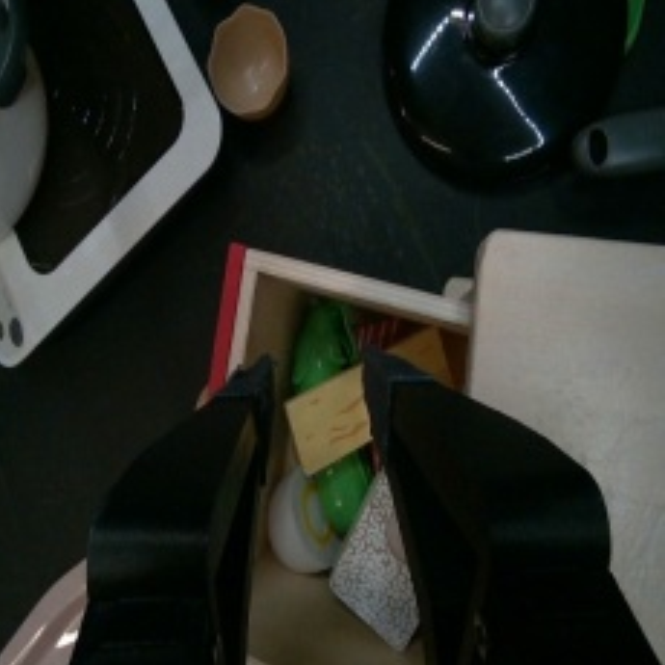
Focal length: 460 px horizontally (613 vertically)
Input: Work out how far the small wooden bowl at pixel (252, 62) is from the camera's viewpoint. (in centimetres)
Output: 25.4
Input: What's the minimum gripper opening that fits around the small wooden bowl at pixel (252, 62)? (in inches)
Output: 1.7
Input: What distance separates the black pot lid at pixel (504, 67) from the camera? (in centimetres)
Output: 21.9
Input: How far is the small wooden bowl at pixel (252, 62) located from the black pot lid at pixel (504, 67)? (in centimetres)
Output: 13.2
